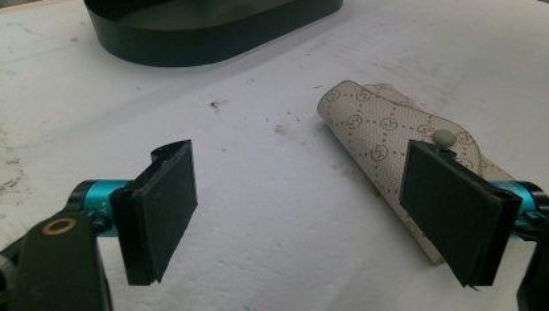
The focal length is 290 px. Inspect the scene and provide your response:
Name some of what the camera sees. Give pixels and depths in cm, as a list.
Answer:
- pouch (382, 137): 14.8 cm

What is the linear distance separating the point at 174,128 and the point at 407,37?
254 millimetres

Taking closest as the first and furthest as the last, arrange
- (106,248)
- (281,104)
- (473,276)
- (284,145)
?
(473,276) → (106,248) → (284,145) → (281,104)

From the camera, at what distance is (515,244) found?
130mm

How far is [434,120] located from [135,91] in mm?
193

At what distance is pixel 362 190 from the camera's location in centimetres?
15.7

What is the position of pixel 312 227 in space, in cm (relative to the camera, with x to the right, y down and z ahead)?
(1.8, 3.5, 13.9)

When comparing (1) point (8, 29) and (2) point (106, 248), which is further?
(1) point (8, 29)

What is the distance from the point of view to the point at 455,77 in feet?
0.808

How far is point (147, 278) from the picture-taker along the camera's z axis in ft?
0.232

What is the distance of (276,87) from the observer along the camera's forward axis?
0.714ft

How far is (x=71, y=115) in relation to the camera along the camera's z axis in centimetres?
18.2

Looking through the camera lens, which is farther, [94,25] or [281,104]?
[94,25]

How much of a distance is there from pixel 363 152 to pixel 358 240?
4.6 centimetres

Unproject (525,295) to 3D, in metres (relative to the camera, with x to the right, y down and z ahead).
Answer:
(0.055, 0.031, 0.062)

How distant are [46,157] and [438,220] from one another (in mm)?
190

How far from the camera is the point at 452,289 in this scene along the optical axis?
0.123m

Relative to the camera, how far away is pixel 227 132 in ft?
0.591
